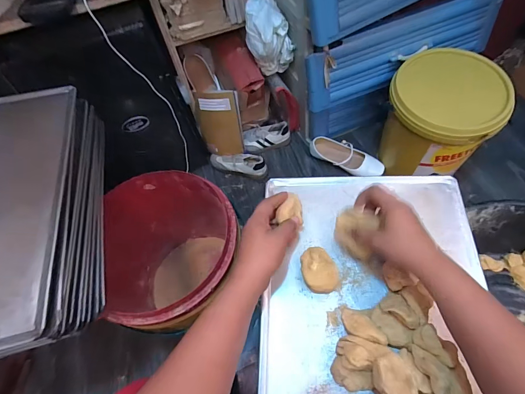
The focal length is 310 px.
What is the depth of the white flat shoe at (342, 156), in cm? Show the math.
Edge pixels: (311, 140), (382, 174)
Actual size across the line of sight ≈ 25.8 cm
Apparent size = √((382 − 311)² + (174 − 140)²) = 79 px
Depth = focal length × actual size ÷ apparent size = 310 × 25.8 ÷ 79 = 101.2 cm
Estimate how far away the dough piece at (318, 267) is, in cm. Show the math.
Edge pixels: (319, 247), (319, 293)
Actual size across the line of sight ≈ 6.7 cm
Apparent size = 293 − 247 = 46 px
Depth = focal length × actual size ÷ apparent size = 310 × 6.7 ÷ 46 = 45.2 cm
